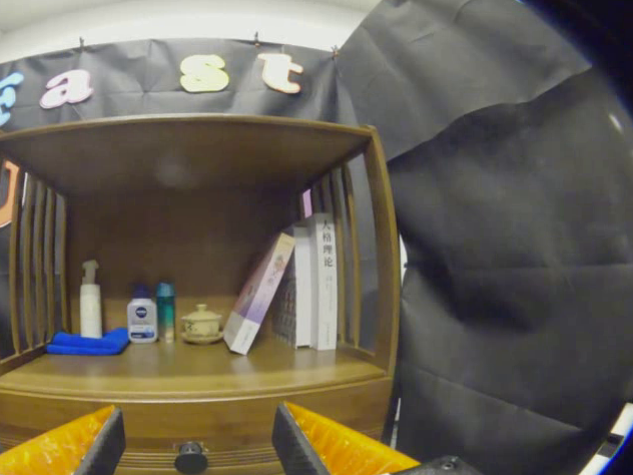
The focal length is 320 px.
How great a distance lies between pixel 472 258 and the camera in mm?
833

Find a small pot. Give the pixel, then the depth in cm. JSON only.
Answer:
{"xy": [201, 324], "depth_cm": 55.9}

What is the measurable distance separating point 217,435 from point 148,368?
167 mm

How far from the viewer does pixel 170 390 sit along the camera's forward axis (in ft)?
1.012

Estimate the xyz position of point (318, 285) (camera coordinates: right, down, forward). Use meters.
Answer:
(0.004, 0.093, 0.557)

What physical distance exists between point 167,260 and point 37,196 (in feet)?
1.043

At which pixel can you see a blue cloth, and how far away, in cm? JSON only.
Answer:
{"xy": [89, 343], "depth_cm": 41.5}

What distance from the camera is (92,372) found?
326 mm

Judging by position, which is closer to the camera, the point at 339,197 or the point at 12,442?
the point at 12,442

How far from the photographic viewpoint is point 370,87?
1184mm

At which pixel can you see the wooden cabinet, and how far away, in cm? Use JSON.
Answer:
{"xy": [191, 398], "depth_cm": 29.8}

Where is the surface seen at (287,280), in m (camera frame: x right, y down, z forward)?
(-0.053, 0.091, 0.602)

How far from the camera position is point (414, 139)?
3.360 ft

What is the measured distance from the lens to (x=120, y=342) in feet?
1.515

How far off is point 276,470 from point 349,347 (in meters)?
0.256

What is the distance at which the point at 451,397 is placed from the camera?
0.800m

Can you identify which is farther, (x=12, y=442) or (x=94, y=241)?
(x=94, y=241)

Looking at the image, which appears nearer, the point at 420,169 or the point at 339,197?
the point at 339,197

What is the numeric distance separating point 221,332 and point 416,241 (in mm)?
733

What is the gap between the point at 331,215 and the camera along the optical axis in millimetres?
589
